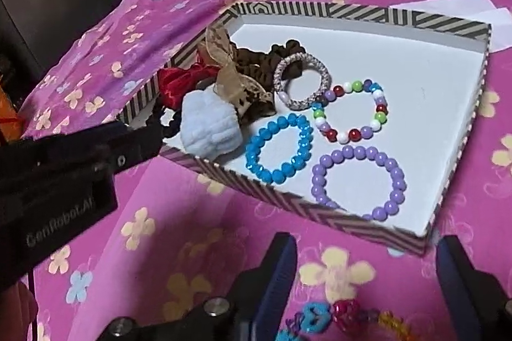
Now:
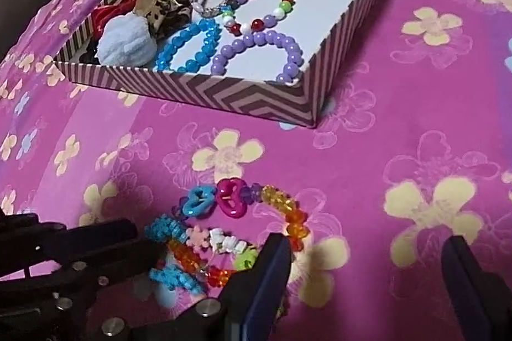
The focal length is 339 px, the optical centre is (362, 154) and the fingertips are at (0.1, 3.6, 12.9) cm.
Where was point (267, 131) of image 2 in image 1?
[377, 256]
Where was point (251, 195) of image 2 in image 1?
[367, 318]
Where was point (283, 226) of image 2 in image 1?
out of view
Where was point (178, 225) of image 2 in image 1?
out of view
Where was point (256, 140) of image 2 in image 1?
[367, 263]
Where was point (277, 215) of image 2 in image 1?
[391, 335]
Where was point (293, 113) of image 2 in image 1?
[409, 248]
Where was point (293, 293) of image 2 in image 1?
out of view
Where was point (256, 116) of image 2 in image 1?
[365, 239]
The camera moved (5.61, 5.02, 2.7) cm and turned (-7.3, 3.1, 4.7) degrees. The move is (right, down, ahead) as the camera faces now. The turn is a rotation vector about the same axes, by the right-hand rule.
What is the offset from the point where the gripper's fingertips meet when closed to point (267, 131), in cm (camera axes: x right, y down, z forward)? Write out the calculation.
Match in image 1: (377, 256)
Lens distortion: small
Without the rotation = (377, 256) rotated by (7.3, -3.1, -4.7) degrees = (365, 210)
Disparity in x = 365 - 267 = 98 px
Pixels from centre = 365 - 362 = 3 px
Depth = (focal length * move right - pixels from centre * move ahead) / disparity = (339 * 5.61 - 3 * 2.7) / 98 = (1901.79 - 8.1) / 98 = 1893.69 / 98 = 19.3 cm
Right of the camera: about -5.6 cm
Down from the camera: about -1.4 cm
From the fingertips = (right, down, depth) - fingertips = (-5.6, -1.4, 19.3) - (0.1, 3.6, 12.9) = (-5.7, -5.0, 6.4) cm
Between the fingers? no
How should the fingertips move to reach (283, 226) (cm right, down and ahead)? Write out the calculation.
Match in image 1: out of view, so can't triangulate
Estimated depth: about 15.7 cm
Right of the camera: about -3.8 cm
Down from the camera: about 3.4 cm
From the fingertips = (right, down, depth) - fingertips = (-3.8, 3.4, 15.7) - (0.1, 3.6, 12.9) = (-3.9, -0.2, 2.8) cm
Between the fingers? no
